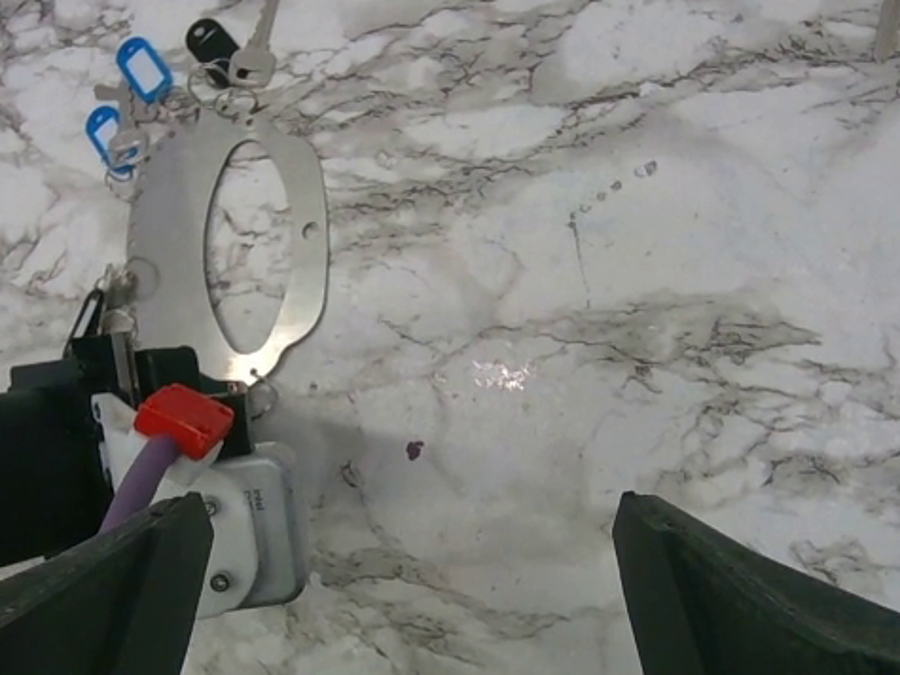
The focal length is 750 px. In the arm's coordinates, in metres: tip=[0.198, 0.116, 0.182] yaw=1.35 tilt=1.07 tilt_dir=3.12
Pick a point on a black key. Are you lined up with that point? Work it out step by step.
Black key: at (209, 40)
Spot straight below the gripper: (569, 525)
Offset right in the image: about -0.182 m
Offset up in the image: about 0.267 m
Image right, in the arm's axes = (cos(yaw), sin(yaw)) = (cos(1.35), sin(1.35)) = (0.219, 0.976)
Image up, in the arm's axes = (-sin(yaw), cos(yaw)) = (-0.976, 0.219)
Move = offset right * image right + offset up * image up = -0.182 * (0.219, 0.976) + 0.267 * (-0.976, 0.219) = (-0.300, -0.119) m
Target = tip + move = (0.198, 0.116) + (-0.300, -0.119) = (-0.102, -0.003) m
Length of the move = sqrt((-0.300)^2 + (-0.119)^2) = 0.323 m
Lined up (within 0.02 m)? 0.323 >= 0.02, so no
